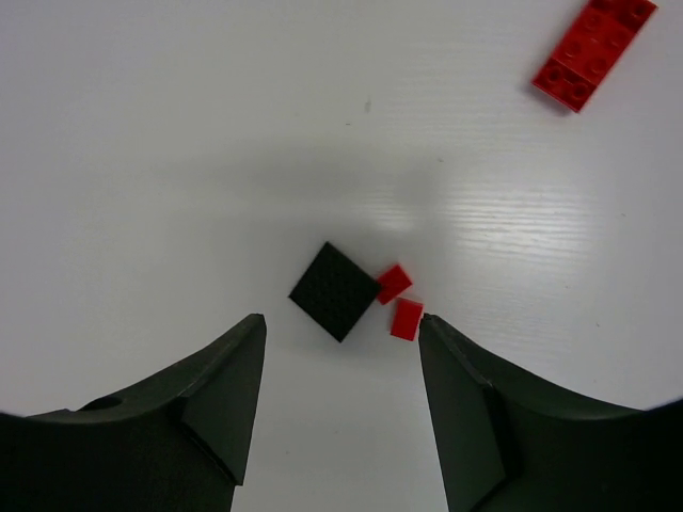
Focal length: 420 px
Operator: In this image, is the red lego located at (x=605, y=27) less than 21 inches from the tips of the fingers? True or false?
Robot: true
